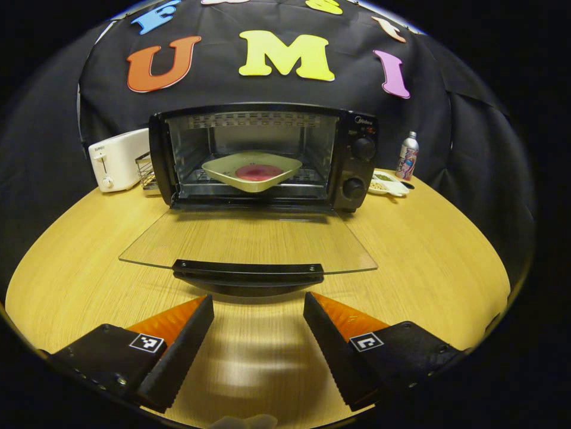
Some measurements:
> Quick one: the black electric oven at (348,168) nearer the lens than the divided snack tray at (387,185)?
Yes
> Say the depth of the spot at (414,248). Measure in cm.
25.6 cm, roughly.
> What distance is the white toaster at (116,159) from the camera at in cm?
The white toaster at (116,159) sits about 28.4 cm away.
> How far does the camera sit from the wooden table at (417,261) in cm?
The wooden table at (417,261) sits about 23.0 cm away.
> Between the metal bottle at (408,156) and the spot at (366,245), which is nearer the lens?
Pretty sure it's the spot at (366,245).
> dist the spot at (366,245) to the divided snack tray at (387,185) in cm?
About 25.7 cm.
